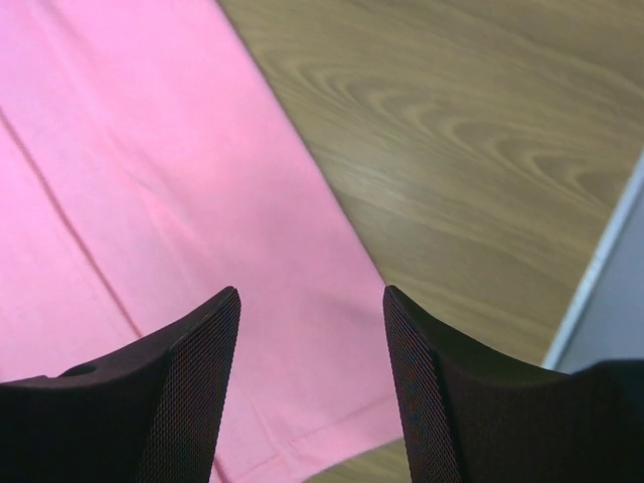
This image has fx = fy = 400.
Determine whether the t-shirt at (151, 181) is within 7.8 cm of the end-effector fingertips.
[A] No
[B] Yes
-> [A] No
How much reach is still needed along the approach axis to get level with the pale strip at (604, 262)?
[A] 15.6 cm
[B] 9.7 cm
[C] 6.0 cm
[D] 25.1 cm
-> [C] 6.0 cm
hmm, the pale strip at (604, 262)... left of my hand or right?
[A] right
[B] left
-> [A] right
